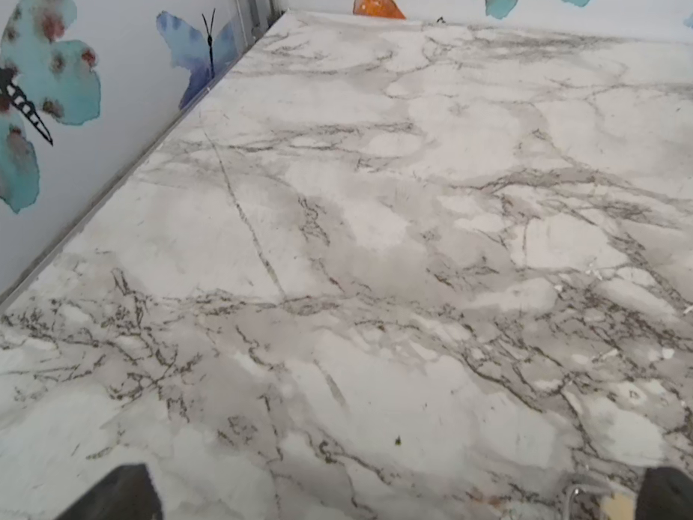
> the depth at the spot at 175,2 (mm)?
The estimated depth of the spot at 175,2 from the camera is 422 millimetres.
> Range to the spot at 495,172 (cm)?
The camera is separated from the spot at 495,172 by 30.3 centimetres.
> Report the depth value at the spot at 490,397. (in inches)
The distance from the camera to the spot at 490,397 is 8.5 inches.
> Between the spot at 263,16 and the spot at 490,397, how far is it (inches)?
A straight line from the spot at 490,397 to the spot at 263,16 would be 17.4 inches long.
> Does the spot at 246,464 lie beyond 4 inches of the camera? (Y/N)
Y
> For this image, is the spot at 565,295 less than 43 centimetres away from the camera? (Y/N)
Y
